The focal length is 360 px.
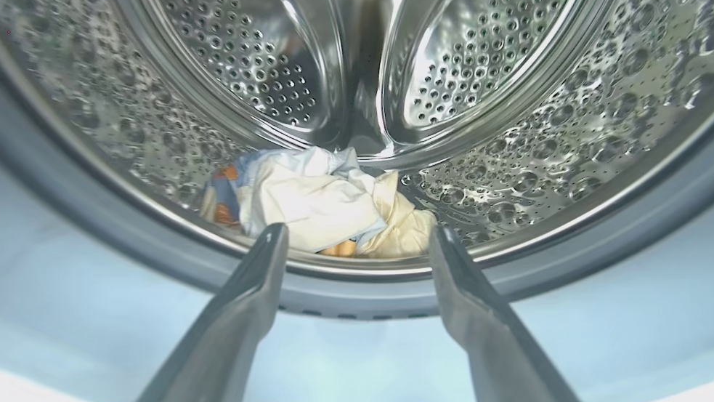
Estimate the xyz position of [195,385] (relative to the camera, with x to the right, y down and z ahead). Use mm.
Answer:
(-27, 31, 61)

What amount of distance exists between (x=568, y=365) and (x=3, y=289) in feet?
0.70

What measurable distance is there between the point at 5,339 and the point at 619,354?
221 mm

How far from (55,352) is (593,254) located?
0.22m

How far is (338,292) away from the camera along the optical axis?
0.20m

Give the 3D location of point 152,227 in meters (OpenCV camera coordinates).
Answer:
(-0.109, 0.014, 0.192)

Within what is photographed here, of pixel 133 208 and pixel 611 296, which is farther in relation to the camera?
pixel 133 208

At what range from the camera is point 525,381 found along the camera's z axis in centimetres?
6.0

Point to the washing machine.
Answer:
(531, 73)

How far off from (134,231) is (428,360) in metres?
0.16

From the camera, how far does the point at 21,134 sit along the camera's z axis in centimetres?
15.4

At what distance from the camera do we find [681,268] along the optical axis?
12.9cm

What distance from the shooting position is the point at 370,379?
0.16 metres

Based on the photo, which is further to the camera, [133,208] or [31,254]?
[133,208]

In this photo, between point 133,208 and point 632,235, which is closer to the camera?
point 632,235

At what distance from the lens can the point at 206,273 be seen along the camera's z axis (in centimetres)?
19.0

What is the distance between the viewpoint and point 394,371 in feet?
0.54

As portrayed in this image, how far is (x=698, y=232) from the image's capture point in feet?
0.42
